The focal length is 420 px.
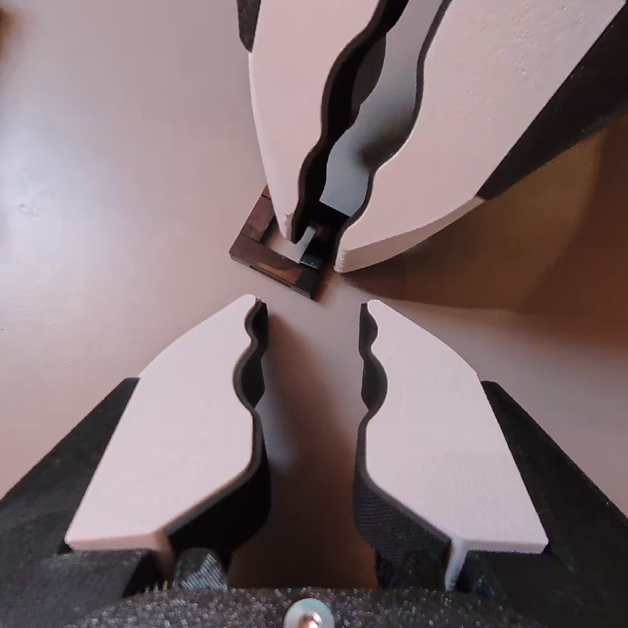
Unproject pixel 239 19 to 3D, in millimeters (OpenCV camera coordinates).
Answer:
(-17, -68, 103)

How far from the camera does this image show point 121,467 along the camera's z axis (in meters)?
0.071

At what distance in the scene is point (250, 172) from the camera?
0.530 ft

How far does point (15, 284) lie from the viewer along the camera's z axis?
0.146m

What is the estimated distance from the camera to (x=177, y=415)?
0.082 m

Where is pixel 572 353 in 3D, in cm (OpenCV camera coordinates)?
(9.3, 1.5, 15.2)

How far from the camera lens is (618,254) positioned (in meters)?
0.163

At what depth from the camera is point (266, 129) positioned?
0.382 ft

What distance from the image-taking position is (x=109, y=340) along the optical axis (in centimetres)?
14.4

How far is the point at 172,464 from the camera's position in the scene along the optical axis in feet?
0.235

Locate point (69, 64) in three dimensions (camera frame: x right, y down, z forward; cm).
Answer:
(-9.3, -9.4, 16.7)

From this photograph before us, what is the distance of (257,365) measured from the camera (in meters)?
0.104

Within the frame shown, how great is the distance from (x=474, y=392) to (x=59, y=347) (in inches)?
5.14
